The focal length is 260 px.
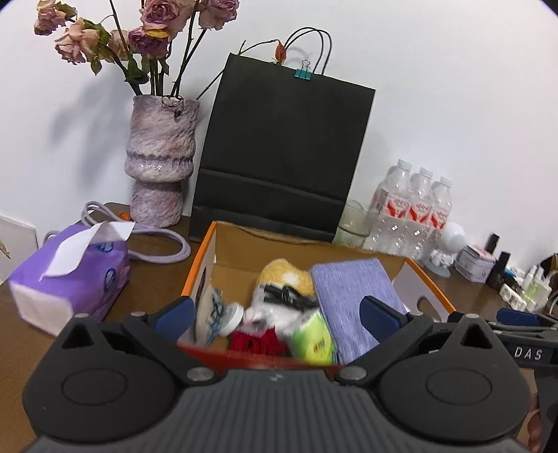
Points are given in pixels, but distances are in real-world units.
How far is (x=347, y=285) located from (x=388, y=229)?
0.291 m

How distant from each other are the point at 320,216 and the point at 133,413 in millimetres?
423

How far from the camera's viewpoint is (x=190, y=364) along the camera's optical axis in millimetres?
63

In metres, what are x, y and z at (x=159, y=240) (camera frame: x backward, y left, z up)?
(-0.416, 0.202, -0.010)

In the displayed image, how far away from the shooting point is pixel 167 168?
0.401 meters

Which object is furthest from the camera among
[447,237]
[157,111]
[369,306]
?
[447,237]

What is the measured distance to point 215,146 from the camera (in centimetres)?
39.2

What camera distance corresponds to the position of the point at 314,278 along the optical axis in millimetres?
315

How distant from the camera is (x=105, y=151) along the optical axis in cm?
48.9

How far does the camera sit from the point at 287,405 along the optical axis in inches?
1.91

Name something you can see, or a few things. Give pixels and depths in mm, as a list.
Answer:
- yellow-and-white plush toy (286, 282): 299 mm
- orange-rimmed cardboard box (427, 279): 350 mm
- folded lavender cloth (352, 296): 287 mm

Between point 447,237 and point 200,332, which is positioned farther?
point 447,237

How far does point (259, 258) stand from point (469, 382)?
35.2 cm

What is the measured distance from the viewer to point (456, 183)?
1.776 feet

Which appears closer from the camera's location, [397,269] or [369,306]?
[369,306]

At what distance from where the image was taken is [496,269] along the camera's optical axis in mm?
549

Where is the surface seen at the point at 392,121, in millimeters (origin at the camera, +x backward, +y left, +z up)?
(-485, -249, 245)

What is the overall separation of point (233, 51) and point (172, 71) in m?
0.133
